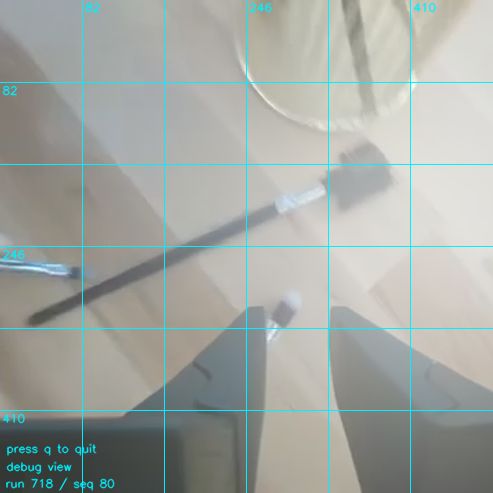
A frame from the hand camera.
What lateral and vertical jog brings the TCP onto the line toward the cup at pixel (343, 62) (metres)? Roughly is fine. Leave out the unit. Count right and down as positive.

(0.02, -0.06)

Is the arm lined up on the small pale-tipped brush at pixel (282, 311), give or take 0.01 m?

No.

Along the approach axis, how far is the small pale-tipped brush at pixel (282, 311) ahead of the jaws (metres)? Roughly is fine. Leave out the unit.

0.06

